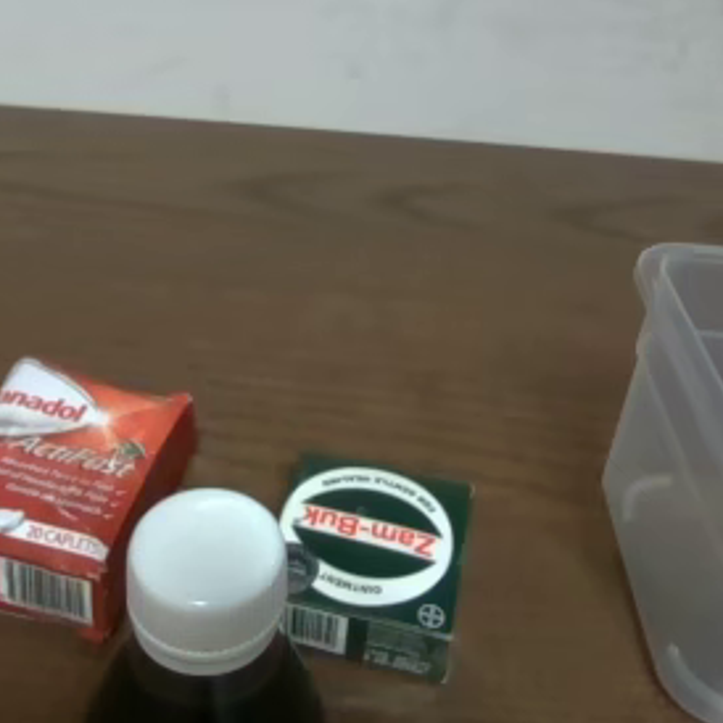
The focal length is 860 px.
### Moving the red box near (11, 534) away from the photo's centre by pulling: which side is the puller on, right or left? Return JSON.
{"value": "left"}

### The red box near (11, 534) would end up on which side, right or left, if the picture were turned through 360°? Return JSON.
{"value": "left"}

